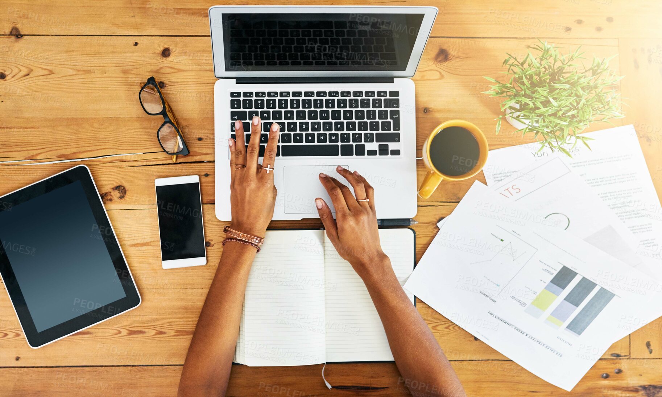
I'm wondering how far the white smartphone at column 180, row 222 is from the eyeglasses at column 169, row 119. Answer in a sentence. Measured in 3D, the distance from the eyeglasses at column 169, row 119 to the white smartphone at column 180, row 222 is 160mm.
I'm wondering how far the laptop at column 320, row 97 is from the yellow coffee mug at column 459, row 160. Answer in a sentence. Going straight from the yellow coffee mug at column 459, row 160 to the laptop at column 320, row 97 covers 233mm.
Figure out the length of the white smartphone. Answer in a sentence. The estimate for the length of the white smartphone is 143mm.
Length of the laptop keyboard (longest side)? Answer in a sentence. Taking its longest dimension, the laptop keyboard measures about 264mm.
The open notebook: how wide? Answer in a sentence. The real-world width of the open notebook is close to 294mm.
Give me a length estimate for the yellow coffee mug. Answer in a sentence. The longest visible dimension of the yellow coffee mug is 134mm.
What width must the gripper clear to close on the white smartphone? Answer in a sentence. A gripper closing on the white smartphone needs an opening of about 68mm.
What distance is there between the laptop keyboard at column 323, row 121 and the open notebook at column 314, row 302? Answer in a sentence. The Euclidean distance from the laptop keyboard at column 323, row 121 to the open notebook at column 314, row 302 measures 281mm.
